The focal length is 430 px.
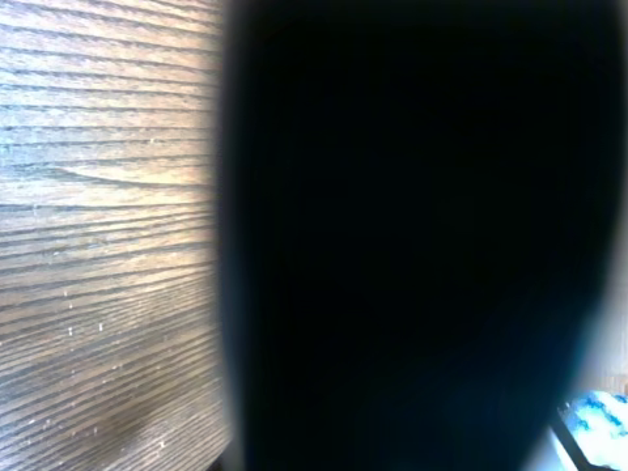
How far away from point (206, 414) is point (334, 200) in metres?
0.142

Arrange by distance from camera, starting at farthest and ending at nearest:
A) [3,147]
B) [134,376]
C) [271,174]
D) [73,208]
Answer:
[271,174] → [134,376] → [73,208] → [3,147]

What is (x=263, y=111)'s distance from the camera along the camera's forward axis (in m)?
0.251

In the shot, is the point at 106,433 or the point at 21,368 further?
the point at 106,433

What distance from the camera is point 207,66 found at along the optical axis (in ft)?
0.743

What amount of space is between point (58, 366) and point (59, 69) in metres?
0.115

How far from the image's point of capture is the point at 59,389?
162mm

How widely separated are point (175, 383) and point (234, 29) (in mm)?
196

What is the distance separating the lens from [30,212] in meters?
0.154

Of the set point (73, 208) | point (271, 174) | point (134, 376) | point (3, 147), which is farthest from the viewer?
point (271, 174)

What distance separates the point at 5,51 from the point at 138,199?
0.236 feet

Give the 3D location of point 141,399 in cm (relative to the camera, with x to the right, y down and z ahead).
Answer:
(-7.9, 7.6, 19.3)

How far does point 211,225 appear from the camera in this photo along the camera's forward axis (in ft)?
0.757

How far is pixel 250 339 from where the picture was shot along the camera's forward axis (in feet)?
0.801

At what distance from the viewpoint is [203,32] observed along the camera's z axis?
224 mm

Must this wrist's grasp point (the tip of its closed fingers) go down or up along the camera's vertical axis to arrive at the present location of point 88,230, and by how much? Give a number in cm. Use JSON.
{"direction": "up", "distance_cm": 3.6}

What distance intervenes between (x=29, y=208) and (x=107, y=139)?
0.144 feet

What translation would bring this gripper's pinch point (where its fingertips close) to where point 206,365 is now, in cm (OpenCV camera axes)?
(-5.6, 3.6, 13.2)

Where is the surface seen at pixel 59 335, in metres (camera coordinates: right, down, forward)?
(-0.099, 0.039, 0.162)

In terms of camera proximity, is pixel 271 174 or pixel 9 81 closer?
pixel 9 81

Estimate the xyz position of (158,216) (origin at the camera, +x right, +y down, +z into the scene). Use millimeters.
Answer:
(-74, -9, 202)

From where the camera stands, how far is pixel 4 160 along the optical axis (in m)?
0.147

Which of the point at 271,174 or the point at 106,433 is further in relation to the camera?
the point at 271,174

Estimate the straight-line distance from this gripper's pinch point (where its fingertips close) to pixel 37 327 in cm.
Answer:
11.7

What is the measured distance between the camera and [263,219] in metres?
0.249
